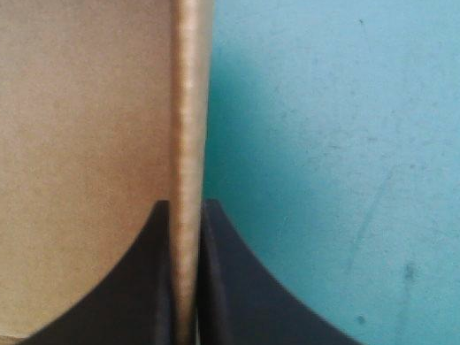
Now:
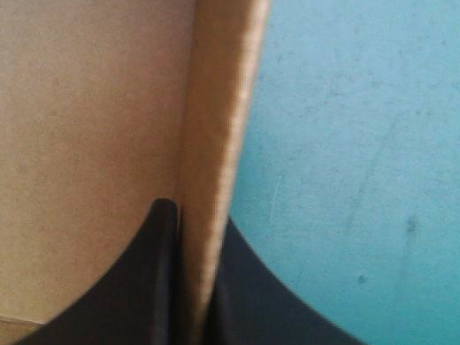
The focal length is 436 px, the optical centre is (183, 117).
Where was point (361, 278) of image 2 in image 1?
[361, 318]
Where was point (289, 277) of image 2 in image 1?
hidden
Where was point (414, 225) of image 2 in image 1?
[412, 271]
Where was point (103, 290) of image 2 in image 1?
on the gripper
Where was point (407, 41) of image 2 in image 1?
[399, 102]
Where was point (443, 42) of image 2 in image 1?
[434, 104]
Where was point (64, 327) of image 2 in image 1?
on the gripper
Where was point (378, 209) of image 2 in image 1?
[376, 253]
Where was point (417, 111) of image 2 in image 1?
[412, 165]
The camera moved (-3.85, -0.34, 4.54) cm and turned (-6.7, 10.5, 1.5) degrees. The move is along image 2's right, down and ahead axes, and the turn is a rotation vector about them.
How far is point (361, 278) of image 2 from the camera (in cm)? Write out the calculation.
Match in image 1: (361, 318)
Lens distortion: small
Without the rotation = (361, 318) rotated by (6.7, -10.5, -1.5) degrees = (272, 247)
Parallax in x = 272 - 361 = -89 px
Pixels from centre = 272 - 183 = 89 px
Depth = (focal length * move right - pixels from centre * move ahead) / parallax = (436 * (-3.85) - 89 * 4.54) / (-89) = (-1678.6 - 404.06) / (-89) = -2082.66 / (-89) = 23.4 cm
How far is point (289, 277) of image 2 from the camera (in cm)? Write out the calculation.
Match in image 1: hidden, so can't triangulate
Depth: about 23.5 cm
